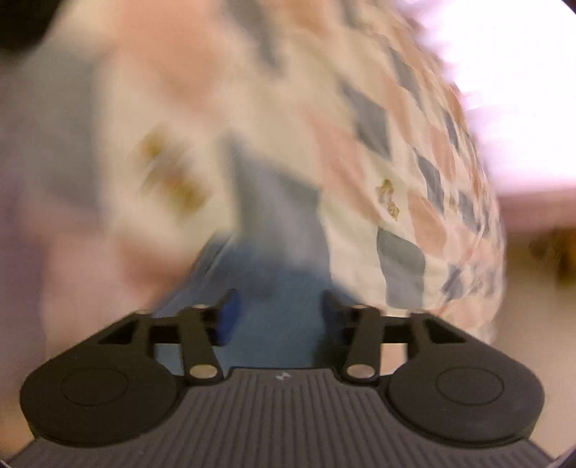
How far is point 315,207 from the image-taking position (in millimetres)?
294

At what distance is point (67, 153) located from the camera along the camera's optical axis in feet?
0.45

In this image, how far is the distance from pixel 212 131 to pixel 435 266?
1.439 ft

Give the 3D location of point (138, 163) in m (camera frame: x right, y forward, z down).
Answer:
(-0.113, 0.182, -0.051)

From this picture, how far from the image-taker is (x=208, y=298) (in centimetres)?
21.2

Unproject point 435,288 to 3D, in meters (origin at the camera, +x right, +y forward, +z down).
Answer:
(0.283, 0.435, 0.109)

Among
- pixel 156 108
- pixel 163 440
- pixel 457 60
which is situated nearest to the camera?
pixel 163 440

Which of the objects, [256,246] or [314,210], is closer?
[256,246]

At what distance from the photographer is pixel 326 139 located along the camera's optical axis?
0.32 m

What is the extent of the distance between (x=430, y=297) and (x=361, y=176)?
0.874 ft

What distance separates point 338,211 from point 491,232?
2.484 feet

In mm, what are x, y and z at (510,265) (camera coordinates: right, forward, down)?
(1013, 868, 158)

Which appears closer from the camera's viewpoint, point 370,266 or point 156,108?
point 156,108

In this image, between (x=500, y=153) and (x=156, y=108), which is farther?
(x=500, y=153)

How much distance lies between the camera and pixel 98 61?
13.5 cm

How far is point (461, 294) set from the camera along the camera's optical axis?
0.51 m

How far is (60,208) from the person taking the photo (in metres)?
0.14

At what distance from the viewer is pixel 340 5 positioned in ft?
1.20

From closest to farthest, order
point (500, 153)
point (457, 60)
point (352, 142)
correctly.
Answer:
1. point (352, 142)
2. point (457, 60)
3. point (500, 153)

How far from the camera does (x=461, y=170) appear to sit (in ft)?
1.96

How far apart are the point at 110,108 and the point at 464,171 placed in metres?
0.78

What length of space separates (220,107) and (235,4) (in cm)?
15.8

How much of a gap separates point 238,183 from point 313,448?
22.3 centimetres
